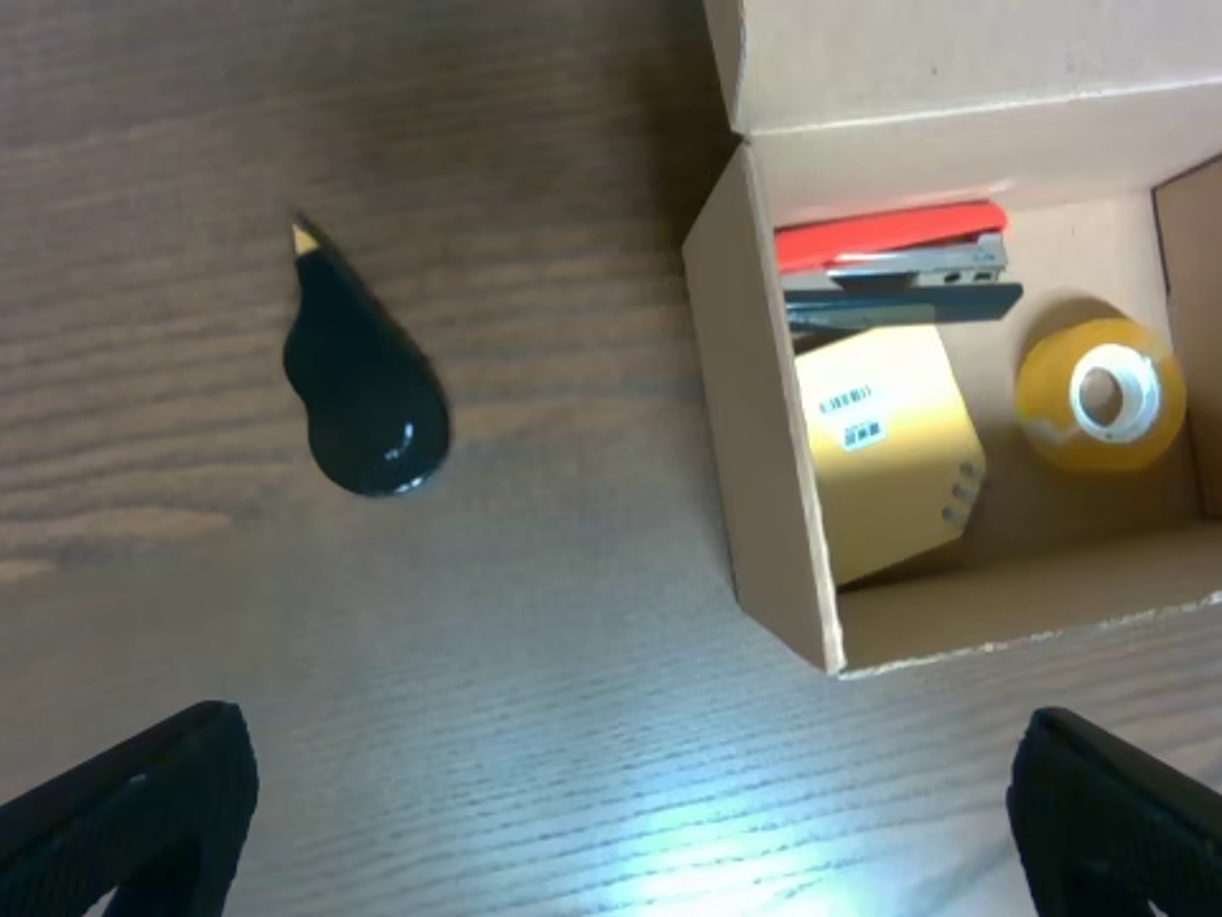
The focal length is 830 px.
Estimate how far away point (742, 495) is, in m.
0.266
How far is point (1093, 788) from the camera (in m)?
0.079
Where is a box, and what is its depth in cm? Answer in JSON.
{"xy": [1192, 138], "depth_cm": 26.0}
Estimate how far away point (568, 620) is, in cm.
29.5
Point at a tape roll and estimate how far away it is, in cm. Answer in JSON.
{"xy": [1103, 380], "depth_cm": 30.1}
